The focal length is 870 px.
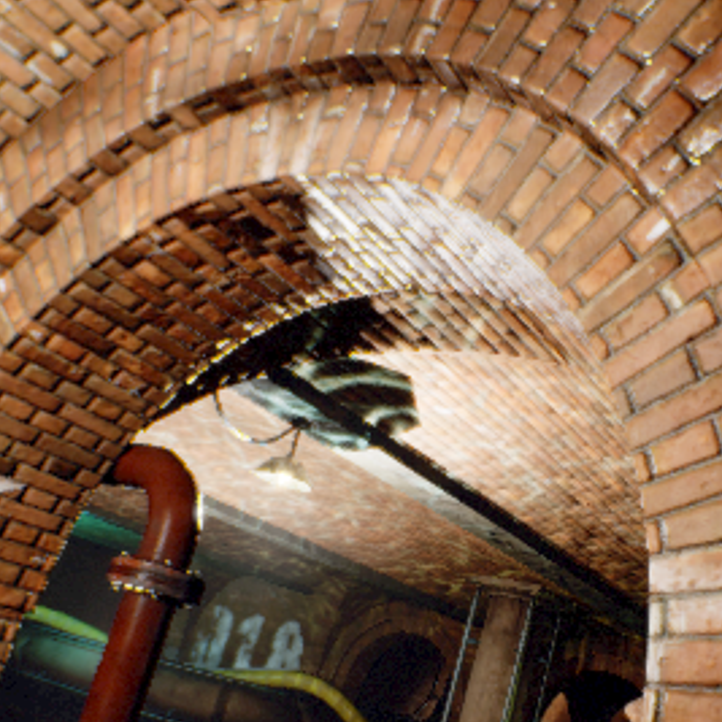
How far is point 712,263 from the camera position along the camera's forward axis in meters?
1.70

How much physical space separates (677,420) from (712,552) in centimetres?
30

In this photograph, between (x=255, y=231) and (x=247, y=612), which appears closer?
(x=255, y=231)

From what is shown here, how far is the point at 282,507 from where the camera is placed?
12019mm

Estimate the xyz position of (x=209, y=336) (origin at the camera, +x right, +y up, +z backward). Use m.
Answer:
(-0.61, 0.07, -3.88)

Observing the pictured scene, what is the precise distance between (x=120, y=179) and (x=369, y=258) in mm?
979

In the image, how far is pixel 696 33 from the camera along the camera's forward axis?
1981 millimetres

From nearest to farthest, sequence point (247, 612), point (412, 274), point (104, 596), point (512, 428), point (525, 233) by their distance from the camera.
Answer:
point (525, 233) < point (412, 274) < point (512, 428) < point (247, 612) < point (104, 596)

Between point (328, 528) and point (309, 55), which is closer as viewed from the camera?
point (309, 55)

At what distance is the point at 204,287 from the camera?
144 inches

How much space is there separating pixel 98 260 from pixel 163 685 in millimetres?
16287

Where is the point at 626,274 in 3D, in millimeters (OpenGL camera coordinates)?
(614, 192, -1987)

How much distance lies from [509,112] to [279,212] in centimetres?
103

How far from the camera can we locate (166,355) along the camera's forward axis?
12.8 ft

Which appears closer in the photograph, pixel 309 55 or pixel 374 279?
pixel 309 55

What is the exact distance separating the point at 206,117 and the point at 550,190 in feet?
4.96

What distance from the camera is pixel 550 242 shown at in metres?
2.18

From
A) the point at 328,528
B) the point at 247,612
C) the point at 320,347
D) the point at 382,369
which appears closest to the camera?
the point at 320,347

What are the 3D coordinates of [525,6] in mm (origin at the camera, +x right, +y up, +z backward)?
(443, 886, -2388)

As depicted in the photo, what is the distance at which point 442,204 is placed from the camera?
103 inches

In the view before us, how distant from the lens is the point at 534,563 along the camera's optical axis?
929cm

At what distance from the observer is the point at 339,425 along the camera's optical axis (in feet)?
21.3

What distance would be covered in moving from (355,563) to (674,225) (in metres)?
12.7
